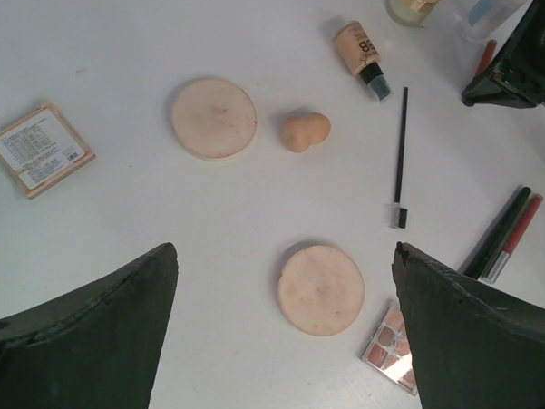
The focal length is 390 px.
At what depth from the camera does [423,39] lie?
490 millimetres

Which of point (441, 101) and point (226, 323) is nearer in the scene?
point (226, 323)

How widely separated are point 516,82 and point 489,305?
390 mm

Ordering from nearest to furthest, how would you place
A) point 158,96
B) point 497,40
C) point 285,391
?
point 285,391 → point 158,96 → point 497,40

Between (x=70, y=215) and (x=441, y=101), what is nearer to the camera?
(x=70, y=215)

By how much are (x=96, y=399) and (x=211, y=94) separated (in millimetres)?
362

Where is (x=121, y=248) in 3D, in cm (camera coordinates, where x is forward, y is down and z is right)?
(37.5, 4.1, -14.2)

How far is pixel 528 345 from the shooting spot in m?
0.063

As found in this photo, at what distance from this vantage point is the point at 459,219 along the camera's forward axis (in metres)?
0.443

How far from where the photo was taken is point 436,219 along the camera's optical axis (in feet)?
1.437

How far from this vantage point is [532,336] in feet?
0.205

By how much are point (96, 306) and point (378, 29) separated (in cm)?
49.2

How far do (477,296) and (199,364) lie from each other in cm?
32.4

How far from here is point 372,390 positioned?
384 millimetres

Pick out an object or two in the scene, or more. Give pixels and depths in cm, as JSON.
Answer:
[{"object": "sponge", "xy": [306, 131], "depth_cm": 39.6}, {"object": "palette", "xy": [392, 345], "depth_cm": 39.3}]

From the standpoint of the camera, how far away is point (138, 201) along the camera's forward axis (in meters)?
0.387

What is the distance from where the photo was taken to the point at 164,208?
1.280 ft

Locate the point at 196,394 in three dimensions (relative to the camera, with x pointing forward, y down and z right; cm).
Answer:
(35.8, 17.4, -6.9)
